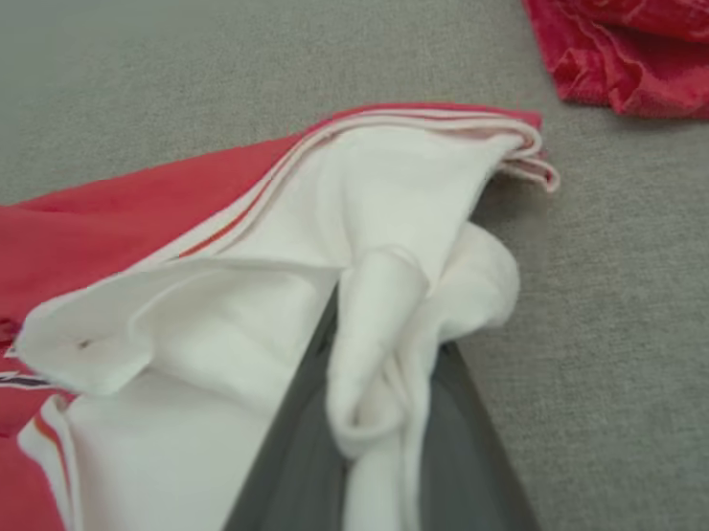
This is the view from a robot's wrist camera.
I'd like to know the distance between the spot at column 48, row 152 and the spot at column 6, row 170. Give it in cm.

approx. 2.4 cm

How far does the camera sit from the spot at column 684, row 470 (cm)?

approx. 11.1 cm

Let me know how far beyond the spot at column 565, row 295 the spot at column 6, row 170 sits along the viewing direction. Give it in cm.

approx. 10.0 cm

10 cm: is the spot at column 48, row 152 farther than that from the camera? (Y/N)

Y

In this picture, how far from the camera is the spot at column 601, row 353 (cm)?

approx. 12.9 cm

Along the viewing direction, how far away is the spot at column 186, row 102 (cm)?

approx. 23.5 cm

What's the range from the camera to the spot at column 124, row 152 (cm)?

approx. 22.4 cm

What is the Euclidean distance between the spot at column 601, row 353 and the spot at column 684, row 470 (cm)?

approx. 3.2 cm

